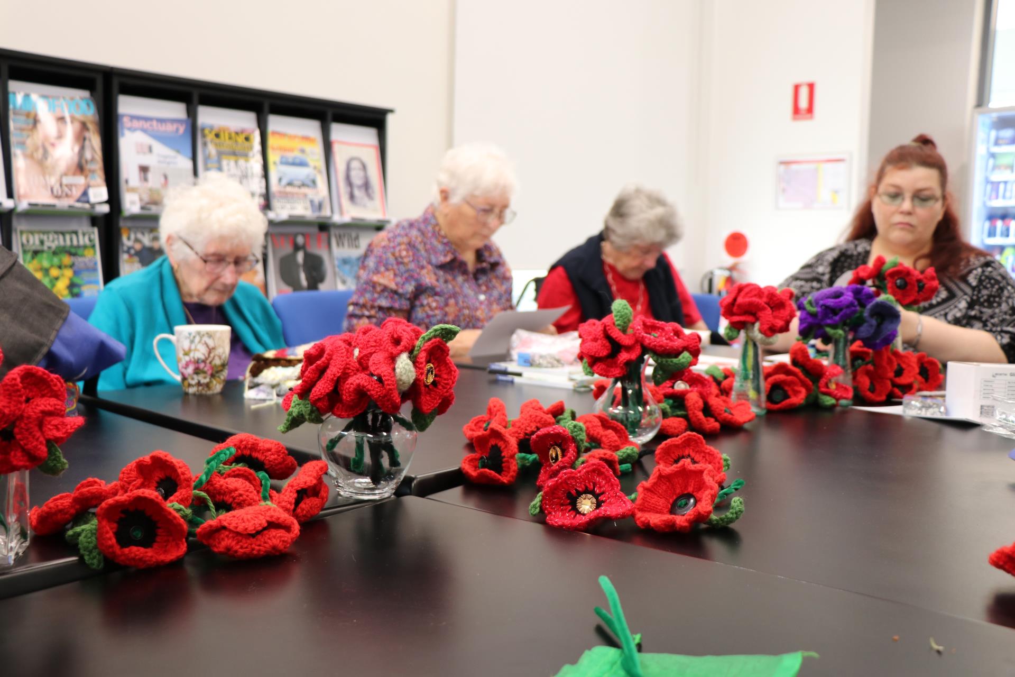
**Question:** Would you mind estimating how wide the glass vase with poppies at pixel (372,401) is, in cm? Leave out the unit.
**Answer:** 16

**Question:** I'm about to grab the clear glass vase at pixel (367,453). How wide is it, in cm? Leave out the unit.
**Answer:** 9

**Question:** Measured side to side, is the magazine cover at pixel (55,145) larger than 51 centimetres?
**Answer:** no

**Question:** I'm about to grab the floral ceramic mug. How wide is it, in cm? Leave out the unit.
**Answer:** 11

